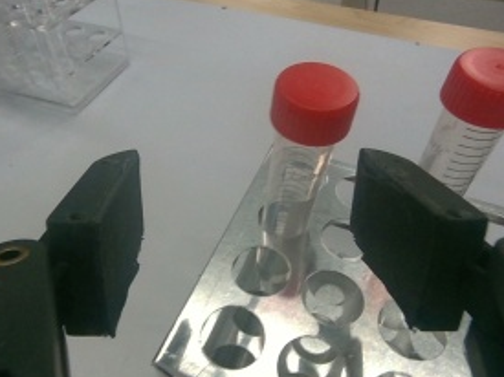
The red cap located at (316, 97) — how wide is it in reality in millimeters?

Approx. 19 millimetres

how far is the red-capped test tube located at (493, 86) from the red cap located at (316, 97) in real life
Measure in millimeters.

Approx. 43 millimetres

